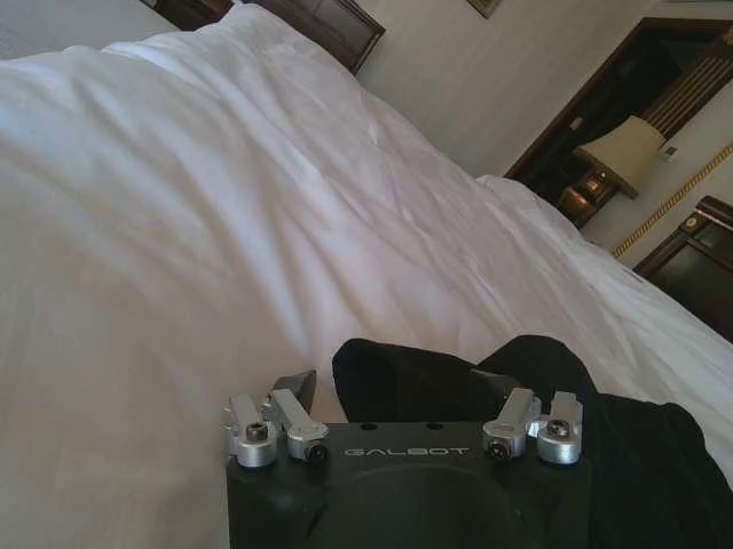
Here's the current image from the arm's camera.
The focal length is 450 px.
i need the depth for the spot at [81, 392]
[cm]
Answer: Roughly 12.2 centimeters.
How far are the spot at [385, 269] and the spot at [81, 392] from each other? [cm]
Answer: About 20.4 centimeters, straight-line.
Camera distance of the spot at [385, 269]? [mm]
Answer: 301 millimeters or so.
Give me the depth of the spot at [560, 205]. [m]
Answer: I'd estimate 2.698 meters.
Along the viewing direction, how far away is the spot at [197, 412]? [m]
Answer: The depth is 0.144 meters.
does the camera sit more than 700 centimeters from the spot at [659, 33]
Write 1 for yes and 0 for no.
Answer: 0
